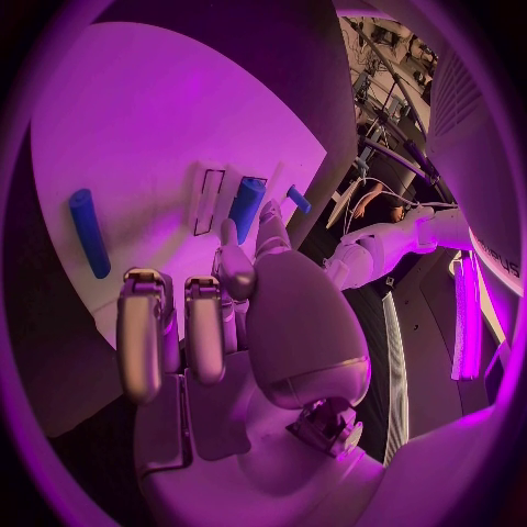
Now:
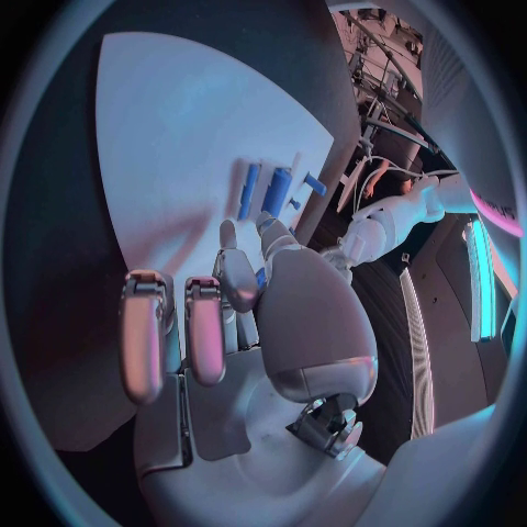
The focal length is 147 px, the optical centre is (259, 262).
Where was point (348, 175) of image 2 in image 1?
[341, 193]
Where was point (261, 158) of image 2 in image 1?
[229, 164]
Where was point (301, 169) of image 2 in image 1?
[283, 181]
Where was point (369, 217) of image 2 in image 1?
[358, 242]
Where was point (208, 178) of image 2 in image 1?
[155, 184]
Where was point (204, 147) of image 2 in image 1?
[148, 148]
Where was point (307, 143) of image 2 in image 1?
[294, 153]
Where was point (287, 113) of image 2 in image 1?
[267, 113]
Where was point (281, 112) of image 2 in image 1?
[259, 111]
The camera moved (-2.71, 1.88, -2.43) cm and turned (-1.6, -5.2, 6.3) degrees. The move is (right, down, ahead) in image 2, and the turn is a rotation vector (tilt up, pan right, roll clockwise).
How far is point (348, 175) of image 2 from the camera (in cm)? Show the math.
Match in image 1: (341, 193)
Lens distortion: too large to triangulate
Depth ~ 129.9 cm
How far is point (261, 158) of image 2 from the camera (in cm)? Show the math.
Match in image 1: (229, 164)
Lens distortion: too large to triangulate
Depth ~ 15.0 cm
